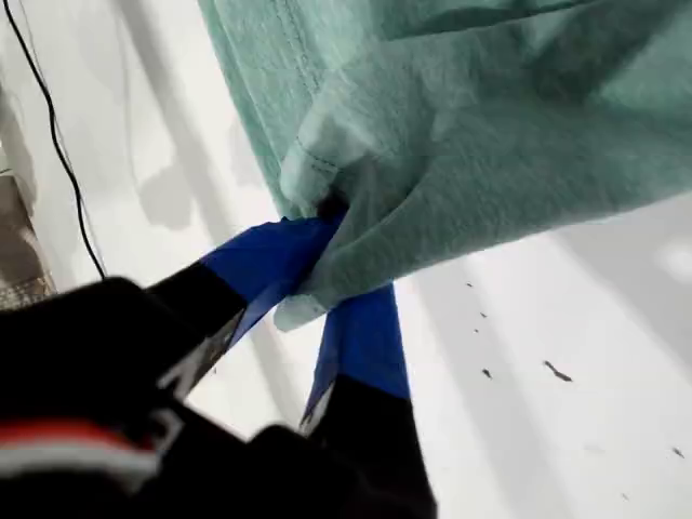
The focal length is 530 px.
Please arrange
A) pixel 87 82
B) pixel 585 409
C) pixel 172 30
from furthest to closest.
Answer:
pixel 87 82 > pixel 172 30 > pixel 585 409

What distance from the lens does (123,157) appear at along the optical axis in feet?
1.343

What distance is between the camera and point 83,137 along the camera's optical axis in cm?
45.0

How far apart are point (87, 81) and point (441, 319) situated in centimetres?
33.4

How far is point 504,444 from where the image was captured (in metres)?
0.233

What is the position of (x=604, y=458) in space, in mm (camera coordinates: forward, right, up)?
(198, 97, -74)

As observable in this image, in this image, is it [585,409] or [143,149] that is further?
[143,149]

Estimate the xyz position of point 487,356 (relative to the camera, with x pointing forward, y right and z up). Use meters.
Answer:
(0.222, 0.060, -0.040)

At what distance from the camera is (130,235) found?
0.461m

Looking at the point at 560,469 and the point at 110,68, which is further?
the point at 110,68

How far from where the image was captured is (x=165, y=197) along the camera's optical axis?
0.382 metres

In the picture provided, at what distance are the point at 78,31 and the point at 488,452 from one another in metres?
0.385

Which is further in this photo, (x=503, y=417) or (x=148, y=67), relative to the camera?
(x=148, y=67)

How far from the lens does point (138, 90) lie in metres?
0.350

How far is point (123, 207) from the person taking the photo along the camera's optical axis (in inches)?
17.59

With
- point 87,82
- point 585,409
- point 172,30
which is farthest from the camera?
point 87,82

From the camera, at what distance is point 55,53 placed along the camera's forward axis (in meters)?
0.429

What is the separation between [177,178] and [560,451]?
279 millimetres

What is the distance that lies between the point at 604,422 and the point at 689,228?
0.080m

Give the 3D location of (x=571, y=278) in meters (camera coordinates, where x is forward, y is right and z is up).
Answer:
(0.180, 0.077, -0.006)

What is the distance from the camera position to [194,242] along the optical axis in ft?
1.235

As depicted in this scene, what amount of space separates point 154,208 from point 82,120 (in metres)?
0.108
